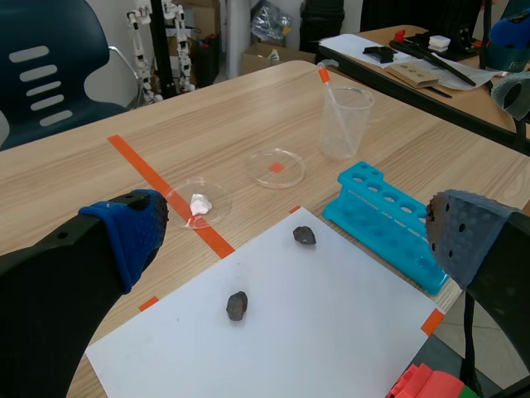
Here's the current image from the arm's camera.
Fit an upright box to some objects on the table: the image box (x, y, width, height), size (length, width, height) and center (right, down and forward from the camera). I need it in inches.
- blue test tube rack: [323, 162, 125, 132]; [6.2, 2.7, 2.9]; [6.2, 1.1, 15.3] in

